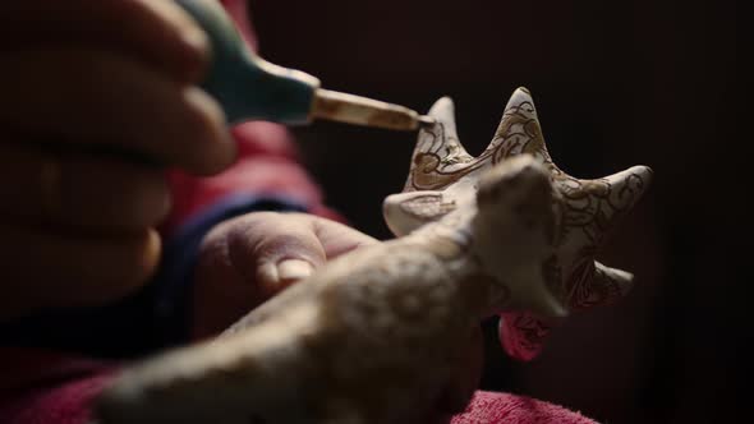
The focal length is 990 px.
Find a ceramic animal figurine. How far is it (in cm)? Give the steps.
Location: (573, 213)
Edge pixels: (419, 134), (629, 287)
Size in the image = √((629 − 419)² + (287 − 134)²) = 260 px
Actual size ≈ 7.2 cm
Depth = focal length × actual size / size in the image = 990 × 7.2 / 260 = 27.4 cm
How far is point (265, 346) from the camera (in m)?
0.209
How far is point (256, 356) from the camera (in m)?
0.207
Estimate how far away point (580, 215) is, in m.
0.263
